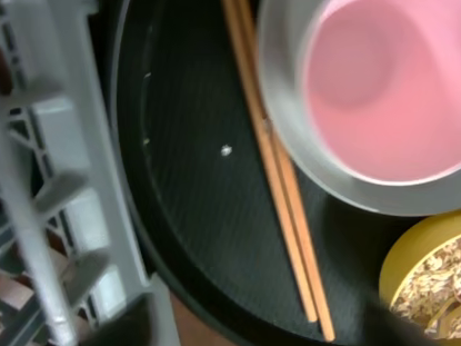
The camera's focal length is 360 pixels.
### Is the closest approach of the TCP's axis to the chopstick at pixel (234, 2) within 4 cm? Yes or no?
No.

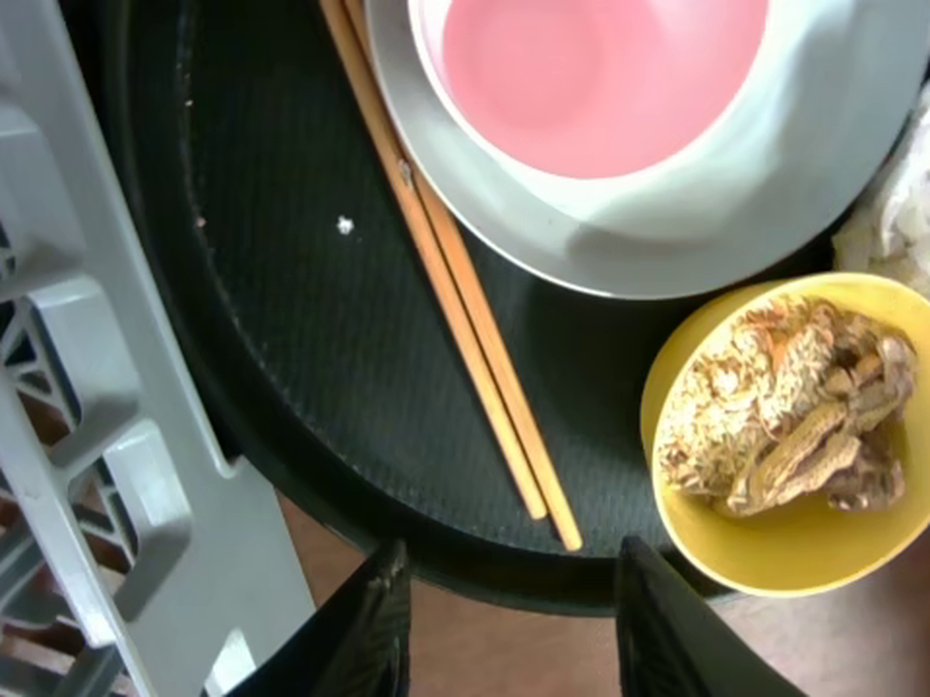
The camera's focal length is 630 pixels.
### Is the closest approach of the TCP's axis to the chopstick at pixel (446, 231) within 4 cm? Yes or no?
Yes.

